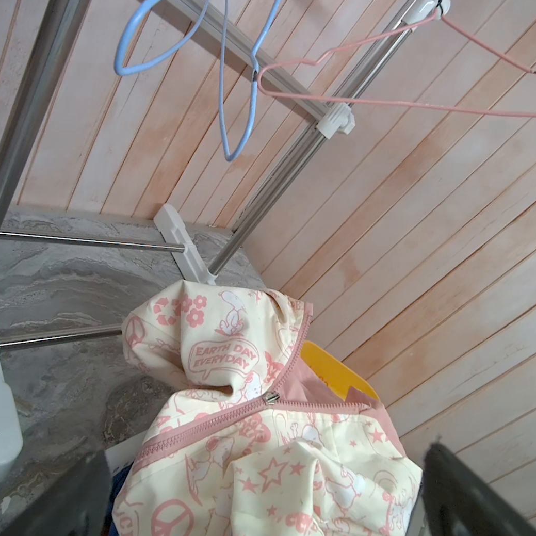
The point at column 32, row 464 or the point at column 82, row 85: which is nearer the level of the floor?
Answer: the point at column 32, row 464
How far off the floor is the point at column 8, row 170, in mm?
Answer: approx. 190 millimeters
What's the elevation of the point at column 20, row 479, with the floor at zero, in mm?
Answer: approx. 0 millimeters
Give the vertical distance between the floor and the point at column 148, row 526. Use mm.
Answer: approx. 142 millimeters
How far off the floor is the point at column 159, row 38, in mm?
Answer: approx. 296 millimeters
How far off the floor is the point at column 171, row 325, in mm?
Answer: approx. 160 millimeters
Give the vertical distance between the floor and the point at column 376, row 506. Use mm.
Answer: approx. 214 millimeters
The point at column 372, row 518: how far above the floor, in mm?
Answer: approx. 206 millimeters
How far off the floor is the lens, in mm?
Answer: approx. 411 millimeters
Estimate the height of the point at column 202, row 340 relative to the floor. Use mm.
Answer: approx. 182 millimeters
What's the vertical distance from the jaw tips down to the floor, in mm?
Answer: approx. 336 millimeters
